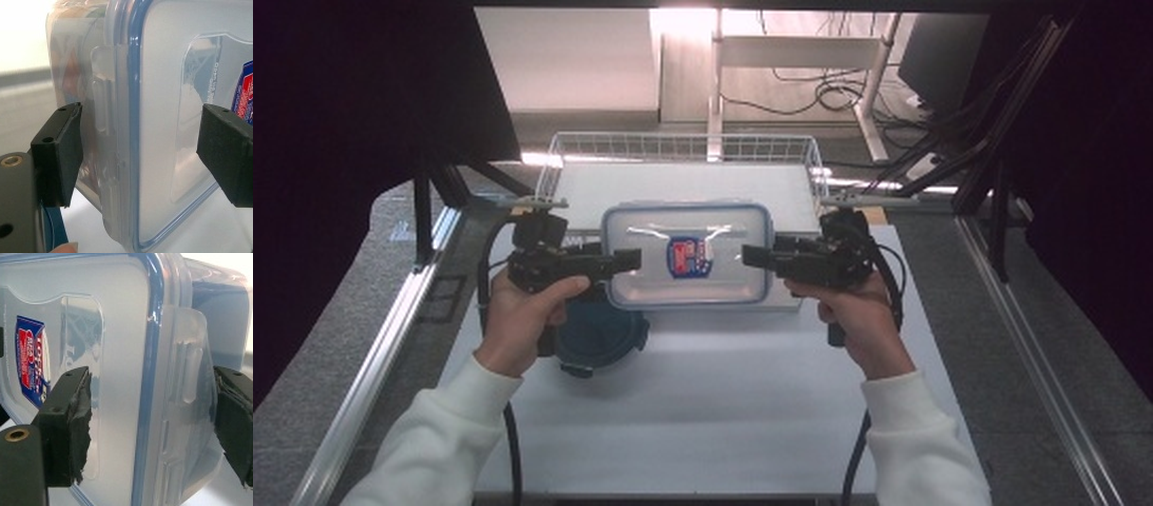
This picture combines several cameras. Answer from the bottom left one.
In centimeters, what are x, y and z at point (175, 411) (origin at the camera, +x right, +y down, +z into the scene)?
(1.5, 1.0, 8.2)

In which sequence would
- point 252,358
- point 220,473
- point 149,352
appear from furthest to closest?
point 252,358, point 220,473, point 149,352

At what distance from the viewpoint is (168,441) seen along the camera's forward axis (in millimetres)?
83

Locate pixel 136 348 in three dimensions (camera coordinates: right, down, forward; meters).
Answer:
(0.003, -0.010, 0.081)

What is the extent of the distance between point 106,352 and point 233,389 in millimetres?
44

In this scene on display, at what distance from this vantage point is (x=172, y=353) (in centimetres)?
7.7

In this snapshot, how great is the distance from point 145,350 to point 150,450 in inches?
1.21

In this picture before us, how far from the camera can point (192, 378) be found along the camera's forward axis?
0.267ft

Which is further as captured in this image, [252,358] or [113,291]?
[252,358]

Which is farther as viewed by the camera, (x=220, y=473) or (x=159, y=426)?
(x=220, y=473)

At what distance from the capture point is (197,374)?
81mm

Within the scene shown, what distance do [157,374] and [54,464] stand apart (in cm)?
3.8

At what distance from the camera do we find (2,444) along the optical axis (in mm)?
60

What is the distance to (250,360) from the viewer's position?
0.402 m

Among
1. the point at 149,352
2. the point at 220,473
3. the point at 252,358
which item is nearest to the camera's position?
the point at 149,352

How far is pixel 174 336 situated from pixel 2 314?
0.618 feet

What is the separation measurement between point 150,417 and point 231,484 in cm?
28.2

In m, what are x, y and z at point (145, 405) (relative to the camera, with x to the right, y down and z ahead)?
(0.006, 0.008, 0.080)

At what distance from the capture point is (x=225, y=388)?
8.7 centimetres

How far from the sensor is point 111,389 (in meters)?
0.093

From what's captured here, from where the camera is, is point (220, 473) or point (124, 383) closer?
point (124, 383)

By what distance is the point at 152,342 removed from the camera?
0.076 metres

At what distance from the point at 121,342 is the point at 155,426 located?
0.029 meters
